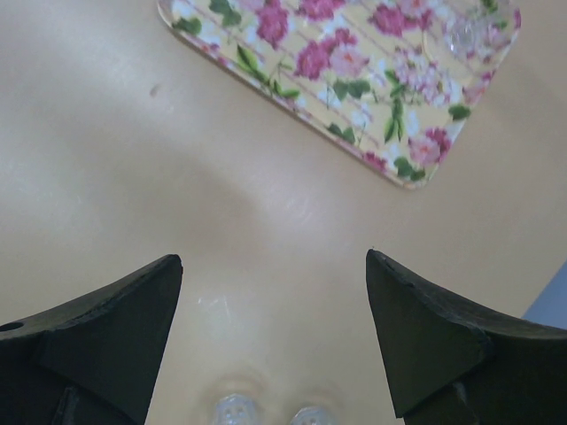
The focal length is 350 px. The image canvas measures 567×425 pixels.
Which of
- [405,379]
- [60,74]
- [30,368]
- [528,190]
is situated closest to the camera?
[30,368]

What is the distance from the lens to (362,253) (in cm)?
35.7

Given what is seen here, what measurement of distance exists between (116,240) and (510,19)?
0.44m

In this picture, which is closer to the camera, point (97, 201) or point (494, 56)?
point (97, 201)

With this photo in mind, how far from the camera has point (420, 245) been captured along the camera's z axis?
14.47 inches

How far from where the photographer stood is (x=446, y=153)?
344mm

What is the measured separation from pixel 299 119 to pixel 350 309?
19.7cm

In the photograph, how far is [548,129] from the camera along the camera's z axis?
0.38 m

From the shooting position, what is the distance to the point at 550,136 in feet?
1.25

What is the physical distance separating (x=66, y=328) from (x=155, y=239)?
25.6 centimetres

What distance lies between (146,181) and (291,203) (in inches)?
5.27

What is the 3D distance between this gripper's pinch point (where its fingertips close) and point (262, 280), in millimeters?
198

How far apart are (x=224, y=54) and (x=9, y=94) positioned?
0.18 m

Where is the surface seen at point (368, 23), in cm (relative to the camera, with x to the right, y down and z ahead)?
(7.9, -18.0, 32.7)

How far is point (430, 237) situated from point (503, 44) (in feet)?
0.68

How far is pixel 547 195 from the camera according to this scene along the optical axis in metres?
0.39

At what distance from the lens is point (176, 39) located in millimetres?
303

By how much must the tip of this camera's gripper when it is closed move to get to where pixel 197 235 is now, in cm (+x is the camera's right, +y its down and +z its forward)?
(-7.7, -0.1, 17.6)

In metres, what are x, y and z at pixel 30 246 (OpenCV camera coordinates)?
(-0.221, 0.027, 0.300)

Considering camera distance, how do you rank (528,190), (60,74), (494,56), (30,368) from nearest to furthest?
1. (30,368)
2. (60,74)
3. (494,56)
4. (528,190)

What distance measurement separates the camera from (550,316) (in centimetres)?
40.0

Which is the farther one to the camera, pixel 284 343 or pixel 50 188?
pixel 284 343

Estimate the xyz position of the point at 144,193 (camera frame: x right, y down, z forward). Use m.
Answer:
(-0.126, -0.019, 0.312)

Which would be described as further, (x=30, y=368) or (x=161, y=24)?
(x=161, y=24)

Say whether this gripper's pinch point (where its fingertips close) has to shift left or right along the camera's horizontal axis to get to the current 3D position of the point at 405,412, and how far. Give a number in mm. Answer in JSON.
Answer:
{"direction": "right", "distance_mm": 41}

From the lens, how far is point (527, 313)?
1.317 ft

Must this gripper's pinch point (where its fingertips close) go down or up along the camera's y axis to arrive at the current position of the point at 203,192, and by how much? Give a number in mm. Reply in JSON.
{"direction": "up", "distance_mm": 40}
